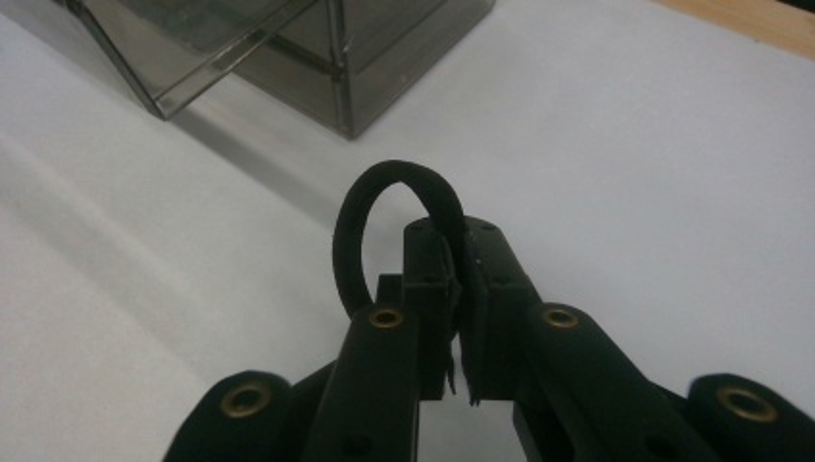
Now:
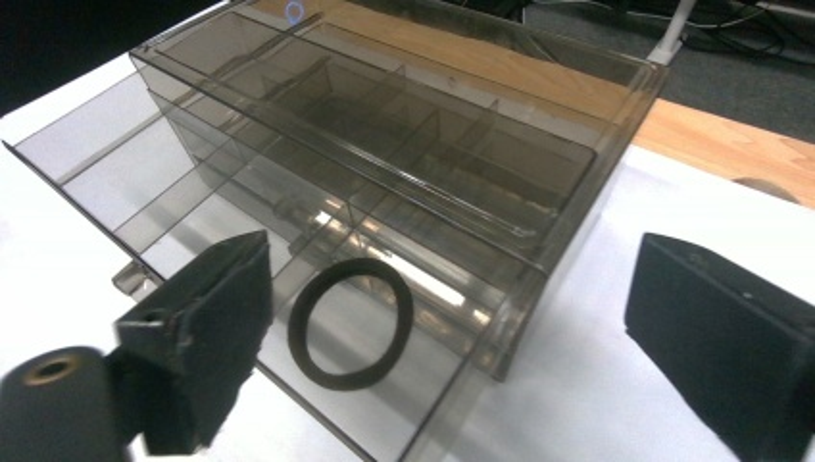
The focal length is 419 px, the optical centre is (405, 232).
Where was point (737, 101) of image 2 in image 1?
hidden
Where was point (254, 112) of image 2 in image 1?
out of view
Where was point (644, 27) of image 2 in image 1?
out of view
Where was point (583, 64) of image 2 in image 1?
out of view
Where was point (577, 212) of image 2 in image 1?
out of view
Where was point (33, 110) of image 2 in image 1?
out of view
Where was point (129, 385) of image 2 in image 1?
on the gripper
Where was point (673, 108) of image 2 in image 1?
out of view
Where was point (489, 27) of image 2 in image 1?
out of view
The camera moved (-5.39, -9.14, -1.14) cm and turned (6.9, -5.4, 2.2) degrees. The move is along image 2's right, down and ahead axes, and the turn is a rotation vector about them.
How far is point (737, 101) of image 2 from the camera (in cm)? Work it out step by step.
In image 1: hidden, so can't triangulate
Estimated depth ≈ 129.8 cm
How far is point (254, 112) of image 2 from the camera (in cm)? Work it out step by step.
In image 1: out of view, so can't triangulate
Estimated depth ≈ 17.6 cm
